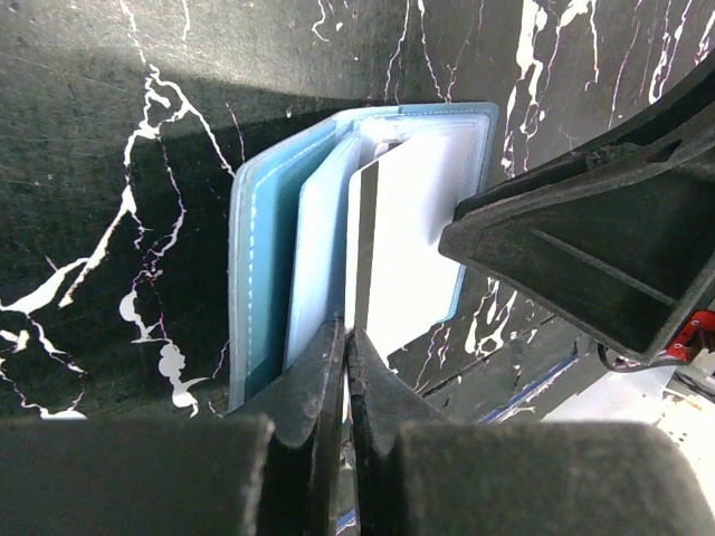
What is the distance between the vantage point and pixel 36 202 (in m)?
0.113

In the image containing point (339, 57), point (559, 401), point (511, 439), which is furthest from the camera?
point (559, 401)

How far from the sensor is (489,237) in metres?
0.170

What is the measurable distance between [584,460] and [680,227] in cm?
13.3

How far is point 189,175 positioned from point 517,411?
1.056 feet

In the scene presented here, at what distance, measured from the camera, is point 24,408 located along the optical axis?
13.2 cm

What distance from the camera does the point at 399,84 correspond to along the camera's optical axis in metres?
0.166

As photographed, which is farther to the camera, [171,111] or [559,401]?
[559,401]

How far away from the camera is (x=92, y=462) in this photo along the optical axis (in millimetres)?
32

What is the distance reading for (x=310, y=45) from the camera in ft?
0.456

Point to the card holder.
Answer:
[261, 268]

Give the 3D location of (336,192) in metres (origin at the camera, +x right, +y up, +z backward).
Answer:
(-0.005, 0.018, -0.117)

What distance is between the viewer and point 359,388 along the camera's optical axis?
9.3 centimetres

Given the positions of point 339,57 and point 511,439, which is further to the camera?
point 339,57

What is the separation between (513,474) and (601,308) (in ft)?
0.481

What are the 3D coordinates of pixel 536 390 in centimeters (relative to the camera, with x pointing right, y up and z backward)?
(14.1, -9.7, -38.0)

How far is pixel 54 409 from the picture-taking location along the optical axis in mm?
138

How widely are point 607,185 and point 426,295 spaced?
0.092 m
